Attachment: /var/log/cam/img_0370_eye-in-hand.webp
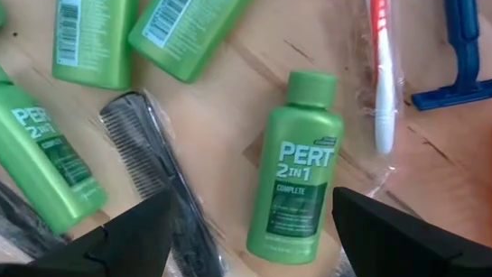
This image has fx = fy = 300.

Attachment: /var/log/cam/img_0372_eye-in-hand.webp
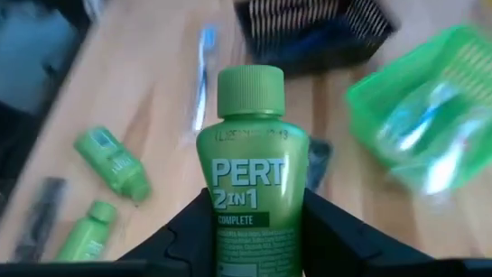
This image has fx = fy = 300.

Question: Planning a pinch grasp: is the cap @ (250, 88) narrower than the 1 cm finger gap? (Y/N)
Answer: N.

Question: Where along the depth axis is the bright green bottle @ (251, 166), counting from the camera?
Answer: 8.7 cm, roughly.

